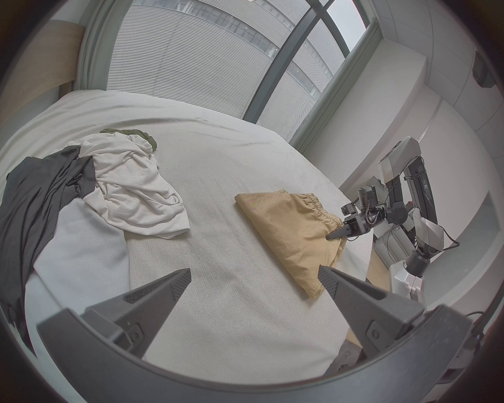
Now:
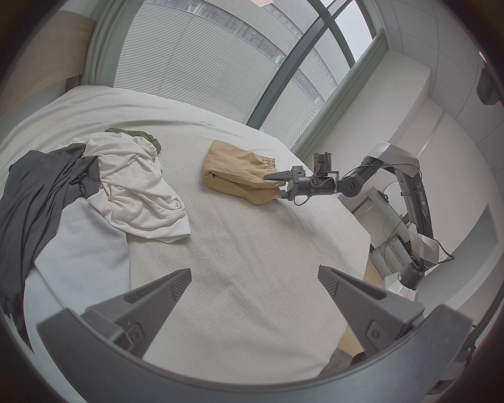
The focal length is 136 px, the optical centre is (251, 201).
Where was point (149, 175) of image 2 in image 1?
[145, 171]
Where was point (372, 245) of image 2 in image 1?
[375, 235]
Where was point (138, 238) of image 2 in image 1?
[136, 235]
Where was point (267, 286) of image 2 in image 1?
[271, 279]
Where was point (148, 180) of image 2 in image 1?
[144, 177]
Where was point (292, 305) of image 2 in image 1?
[298, 297]
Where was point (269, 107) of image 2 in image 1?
[265, 101]
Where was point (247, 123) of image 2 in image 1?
[243, 117]
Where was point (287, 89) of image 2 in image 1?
[281, 82]
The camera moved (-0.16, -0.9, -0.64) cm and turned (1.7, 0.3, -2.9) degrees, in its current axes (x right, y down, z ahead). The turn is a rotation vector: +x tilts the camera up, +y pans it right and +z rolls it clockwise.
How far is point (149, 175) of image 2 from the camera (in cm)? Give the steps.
Match in image 1: (145, 171)
Lens distortion: too large to triangulate
Depth by eye ≈ 20.4 cm
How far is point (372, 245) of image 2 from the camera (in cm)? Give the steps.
Match in image 1: (375, 235)
Lens distortion: too large to triangulate
Depth by eye ≈ 186.0 cm
